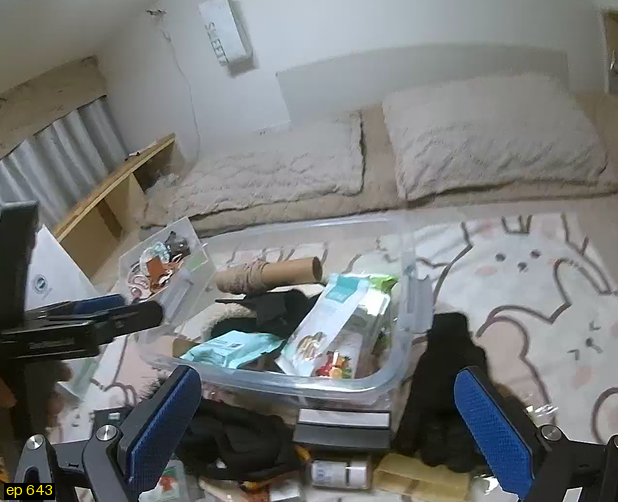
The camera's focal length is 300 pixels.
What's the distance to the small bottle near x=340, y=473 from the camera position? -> 29.8 cm
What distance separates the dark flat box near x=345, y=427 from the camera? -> 30.4 cm
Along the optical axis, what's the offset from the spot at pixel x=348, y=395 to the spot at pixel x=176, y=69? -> 80.7 cm
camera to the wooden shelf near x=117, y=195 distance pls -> 108.5 cm
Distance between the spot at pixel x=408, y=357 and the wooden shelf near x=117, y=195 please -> 128.4 cm
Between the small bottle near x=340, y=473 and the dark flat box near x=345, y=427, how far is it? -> 7.2 cm
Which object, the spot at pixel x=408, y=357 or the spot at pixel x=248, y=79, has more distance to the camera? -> the spot at pixel x=248, y=79
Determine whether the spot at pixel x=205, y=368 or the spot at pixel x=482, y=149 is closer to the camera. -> the spot at pixel x=205, y=368
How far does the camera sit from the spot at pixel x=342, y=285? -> 39.3 cm
